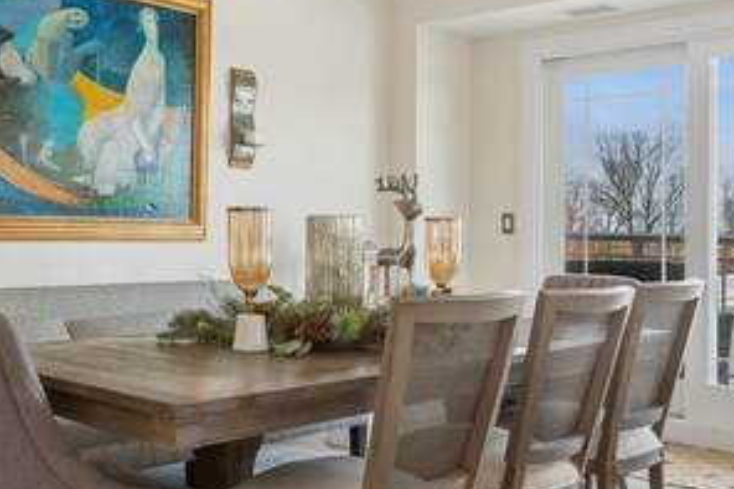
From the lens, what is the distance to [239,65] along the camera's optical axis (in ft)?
14.5

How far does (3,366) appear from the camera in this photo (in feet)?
5.58

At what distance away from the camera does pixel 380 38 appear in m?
5.33

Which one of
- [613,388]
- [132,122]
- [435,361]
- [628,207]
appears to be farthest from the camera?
[628,207]

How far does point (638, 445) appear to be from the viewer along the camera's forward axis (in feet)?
9.67

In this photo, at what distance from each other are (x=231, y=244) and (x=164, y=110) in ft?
5.84

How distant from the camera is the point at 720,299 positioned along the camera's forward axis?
16.0 feet

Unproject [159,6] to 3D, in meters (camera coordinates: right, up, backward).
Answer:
(-0.93, 1.07, -3.98)

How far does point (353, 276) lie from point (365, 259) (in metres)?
0.08

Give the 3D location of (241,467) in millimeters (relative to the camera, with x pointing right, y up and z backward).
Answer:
(-334, -588, -2368)

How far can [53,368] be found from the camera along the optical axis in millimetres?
2126

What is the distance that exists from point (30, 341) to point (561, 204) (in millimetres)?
3335

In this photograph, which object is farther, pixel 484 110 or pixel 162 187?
pixel 484 110

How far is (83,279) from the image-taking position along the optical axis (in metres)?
3.74

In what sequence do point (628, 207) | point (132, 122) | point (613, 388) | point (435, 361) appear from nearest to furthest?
point (435, 361) → point (613, 388) → point (132, 122) → point (628, 207)

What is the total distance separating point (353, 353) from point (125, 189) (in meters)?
1.80

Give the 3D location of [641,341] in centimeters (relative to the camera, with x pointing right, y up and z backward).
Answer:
(79, -28, -281)

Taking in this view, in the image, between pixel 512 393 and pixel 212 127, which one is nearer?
pixel 512 393

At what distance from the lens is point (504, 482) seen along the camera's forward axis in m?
2.36

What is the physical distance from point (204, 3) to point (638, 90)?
2440 mm

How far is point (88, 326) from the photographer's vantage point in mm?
3293

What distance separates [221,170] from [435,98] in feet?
5.26

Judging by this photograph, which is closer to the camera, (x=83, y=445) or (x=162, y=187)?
(x=83, y=445)
